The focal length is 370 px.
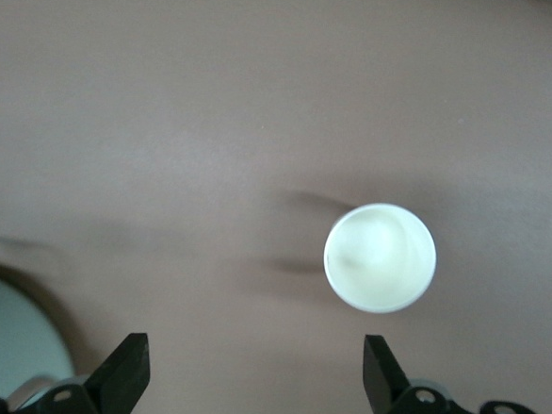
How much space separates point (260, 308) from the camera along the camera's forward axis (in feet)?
1.13

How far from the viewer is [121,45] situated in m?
0.34

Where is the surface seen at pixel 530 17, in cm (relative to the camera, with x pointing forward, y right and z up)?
(31.6, 22.1, 16.4)

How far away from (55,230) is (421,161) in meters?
0.35

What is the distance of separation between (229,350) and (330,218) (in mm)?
160

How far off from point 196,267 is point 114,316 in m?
0.10

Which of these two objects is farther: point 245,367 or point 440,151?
point 245,367

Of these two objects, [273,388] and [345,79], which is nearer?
[345,79]

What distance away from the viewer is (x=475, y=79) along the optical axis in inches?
12.68

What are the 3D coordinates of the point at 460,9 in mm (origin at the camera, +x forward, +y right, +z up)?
(319, 161, 172)

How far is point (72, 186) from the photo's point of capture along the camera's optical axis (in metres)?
0.35

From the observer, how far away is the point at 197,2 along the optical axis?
1.081 ft

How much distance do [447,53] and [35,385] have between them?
1.452 feet

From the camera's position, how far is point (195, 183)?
0.34 meters

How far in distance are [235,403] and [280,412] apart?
0.04m

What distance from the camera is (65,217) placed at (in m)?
0.35

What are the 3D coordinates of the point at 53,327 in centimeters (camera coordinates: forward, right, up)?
(33.3, -20.6, -11.1)

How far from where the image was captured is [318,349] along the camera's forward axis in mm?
345

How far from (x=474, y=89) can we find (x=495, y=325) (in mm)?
218

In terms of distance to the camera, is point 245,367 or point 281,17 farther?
point 245,367

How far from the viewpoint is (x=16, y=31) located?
0.34 metres
